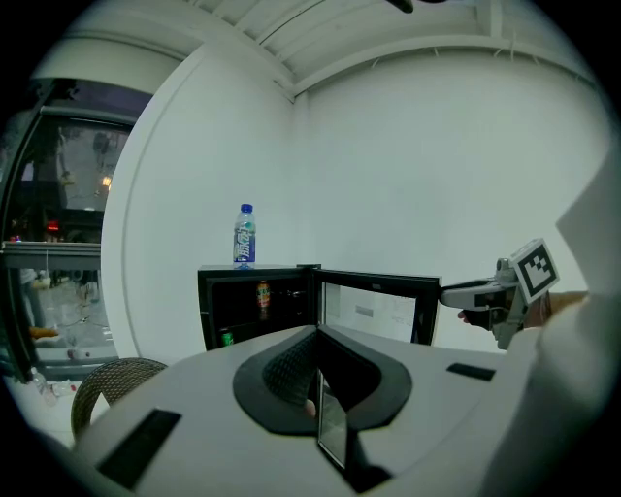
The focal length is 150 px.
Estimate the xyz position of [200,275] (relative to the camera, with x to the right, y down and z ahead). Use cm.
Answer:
(-28.0, 6.6, 30.9)

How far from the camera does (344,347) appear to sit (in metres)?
0.074

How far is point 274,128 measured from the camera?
3.141ft

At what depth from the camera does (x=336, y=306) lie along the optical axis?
460mm

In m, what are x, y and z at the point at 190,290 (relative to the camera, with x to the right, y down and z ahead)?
(-0.554, 0.192, 0.536)

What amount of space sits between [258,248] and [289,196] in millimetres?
461

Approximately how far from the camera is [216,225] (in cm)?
65.7

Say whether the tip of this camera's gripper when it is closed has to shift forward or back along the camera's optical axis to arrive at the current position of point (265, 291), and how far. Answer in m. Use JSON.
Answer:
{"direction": "forward", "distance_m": 0.469}

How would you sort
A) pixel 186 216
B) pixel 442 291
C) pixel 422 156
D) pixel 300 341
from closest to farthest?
pixel 300 341, pixel 442 291, pixel 186 216, pixel 422 156

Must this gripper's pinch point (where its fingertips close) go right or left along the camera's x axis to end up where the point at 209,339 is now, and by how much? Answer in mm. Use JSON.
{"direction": "left", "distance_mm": 281}

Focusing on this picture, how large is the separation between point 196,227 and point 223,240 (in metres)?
0.149

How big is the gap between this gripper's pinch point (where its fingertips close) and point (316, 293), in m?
0.405

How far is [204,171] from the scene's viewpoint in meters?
0.592

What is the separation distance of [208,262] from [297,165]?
92.1cm

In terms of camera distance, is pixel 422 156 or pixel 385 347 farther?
pixel 422 156

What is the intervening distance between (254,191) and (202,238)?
422mm

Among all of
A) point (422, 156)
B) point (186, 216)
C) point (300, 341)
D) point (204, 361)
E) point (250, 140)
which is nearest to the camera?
point (204, 361)

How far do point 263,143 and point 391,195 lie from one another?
92.8 cm

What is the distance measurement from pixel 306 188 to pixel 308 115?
82.6 cm

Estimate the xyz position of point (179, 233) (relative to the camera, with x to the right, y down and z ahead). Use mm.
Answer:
(-592, -67, 512)

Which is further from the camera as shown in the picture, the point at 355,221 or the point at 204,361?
the point at 355,221

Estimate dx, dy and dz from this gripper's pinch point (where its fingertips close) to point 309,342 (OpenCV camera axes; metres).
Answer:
(-0.011, 0.010, -0.021)

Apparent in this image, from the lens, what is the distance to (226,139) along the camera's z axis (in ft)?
2.202

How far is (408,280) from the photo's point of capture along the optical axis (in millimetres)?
267

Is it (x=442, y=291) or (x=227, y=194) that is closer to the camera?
(x=442, y=291)

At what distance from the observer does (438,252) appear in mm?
575

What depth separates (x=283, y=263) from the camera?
39.39 inches
